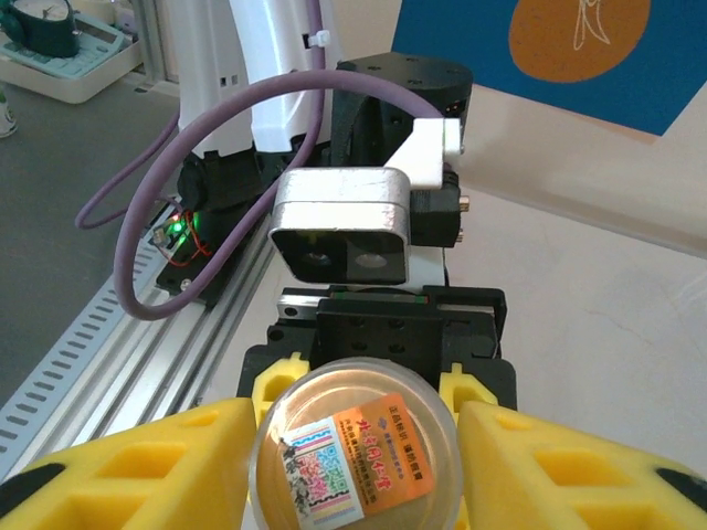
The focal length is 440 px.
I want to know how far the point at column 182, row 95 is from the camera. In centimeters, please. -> I'd say 35.6 cm.
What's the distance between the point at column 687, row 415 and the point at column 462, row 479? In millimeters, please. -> That's roughly 536 mm.
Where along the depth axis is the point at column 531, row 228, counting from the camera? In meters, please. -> Looks like 0.643 m.
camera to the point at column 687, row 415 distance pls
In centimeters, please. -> Somewhere near 47.7 cm.
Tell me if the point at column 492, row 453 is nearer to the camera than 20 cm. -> Yes
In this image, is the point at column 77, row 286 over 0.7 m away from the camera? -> No
